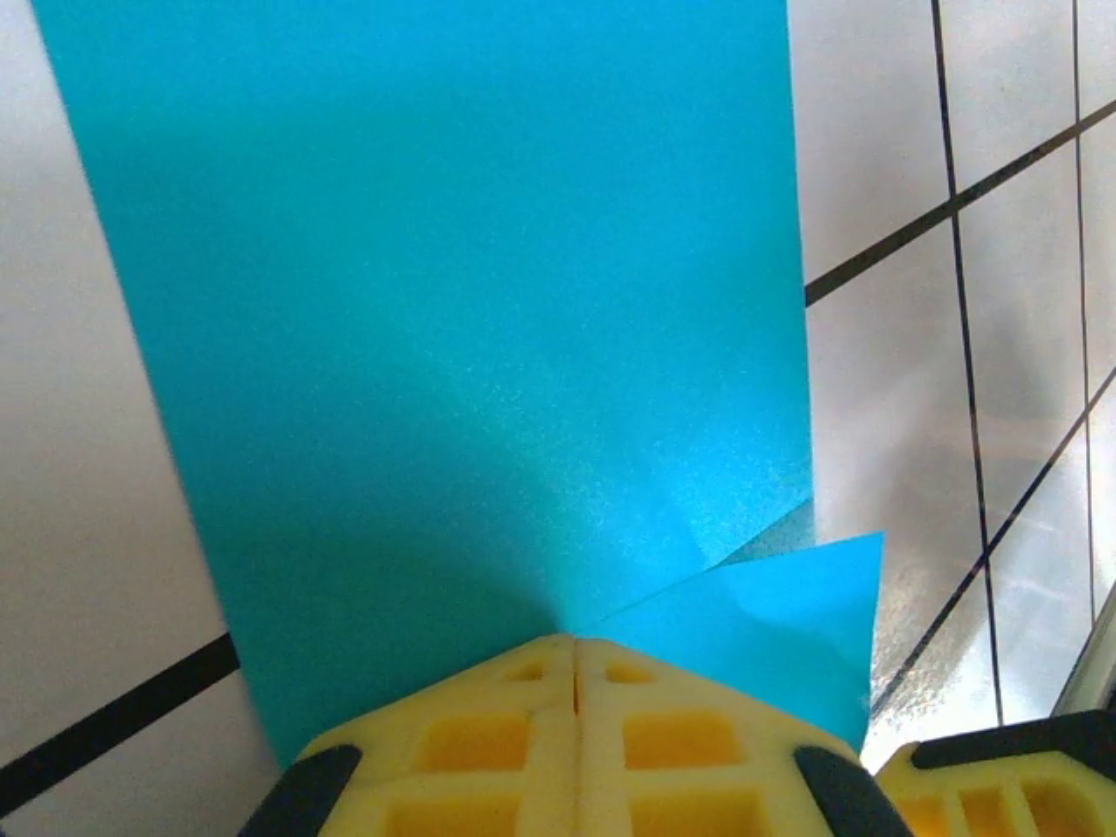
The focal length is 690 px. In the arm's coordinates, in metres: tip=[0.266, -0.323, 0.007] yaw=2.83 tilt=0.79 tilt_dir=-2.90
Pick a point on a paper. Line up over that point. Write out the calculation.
Paper: pixel (469, 297)
Going straight down, the gripper lands at: (555, 668)
Gap right in the picture ≈ -0.014 m
Gap up in the picture ≈ 0.049 m
Picture right, in the arm's axes = (cos(yaw), sin(yaw)) = (cos(2.83), sin(2.83)) = (-0.952, 0.307)
Picture up, in the arm's axes = (-sin(yaw), cos(yaw)) = (-0.307, -0.952)
Move = gap right × picture right + gap up × picture up = -0.014 × (-0.952, 0.307) + 0.049 × (-0.307, -0.952) = (-0.002, -0.051) m
Goal = tip + move = (0.266, -0.323) + (-0.002, -0.051) = (0.264, -0.374) m
Distance to move = √((-0.002)² + (-0.051)²) = 0.051 m
Lined up before moving (within 0.02 m)? 0.051 ≥ 0.02, so no
